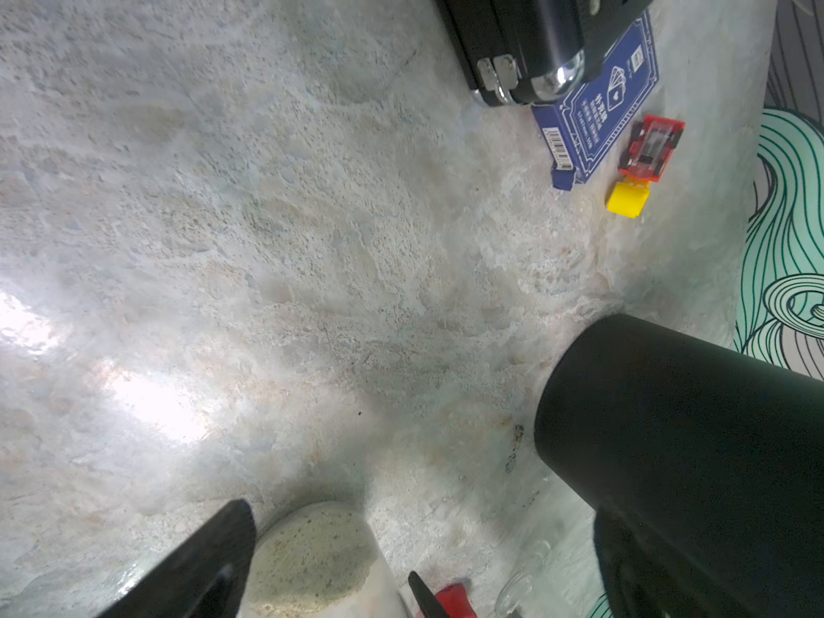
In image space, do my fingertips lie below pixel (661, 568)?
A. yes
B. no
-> B.
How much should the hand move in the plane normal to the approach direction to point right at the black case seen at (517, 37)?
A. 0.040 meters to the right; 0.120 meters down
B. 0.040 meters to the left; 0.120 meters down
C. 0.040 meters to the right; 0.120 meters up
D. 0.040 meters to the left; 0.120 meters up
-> C.
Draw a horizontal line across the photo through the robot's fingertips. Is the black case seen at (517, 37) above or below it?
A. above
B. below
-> A.
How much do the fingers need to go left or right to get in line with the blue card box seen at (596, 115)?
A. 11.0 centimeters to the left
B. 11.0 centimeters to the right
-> B.
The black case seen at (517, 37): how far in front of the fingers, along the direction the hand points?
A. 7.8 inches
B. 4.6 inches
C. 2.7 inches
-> B.
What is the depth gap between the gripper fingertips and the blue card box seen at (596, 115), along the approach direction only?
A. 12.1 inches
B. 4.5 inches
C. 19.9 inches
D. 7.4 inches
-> D.
